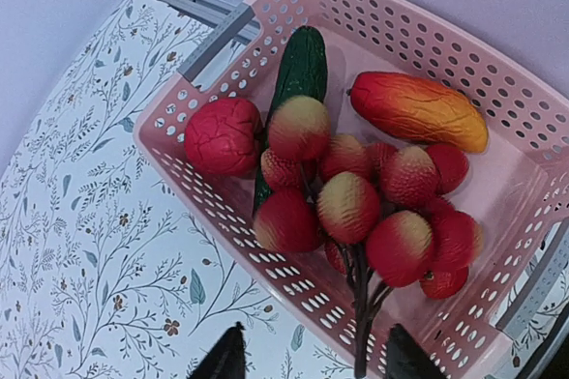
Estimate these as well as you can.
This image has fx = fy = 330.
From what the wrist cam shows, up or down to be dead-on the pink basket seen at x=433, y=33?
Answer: up
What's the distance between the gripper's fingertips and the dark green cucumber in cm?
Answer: 20.9
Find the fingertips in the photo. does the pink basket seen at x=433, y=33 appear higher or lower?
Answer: higher
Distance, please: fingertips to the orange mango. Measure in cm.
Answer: 18.3
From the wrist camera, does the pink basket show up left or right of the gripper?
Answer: right
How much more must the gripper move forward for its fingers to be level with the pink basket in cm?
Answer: 17.2
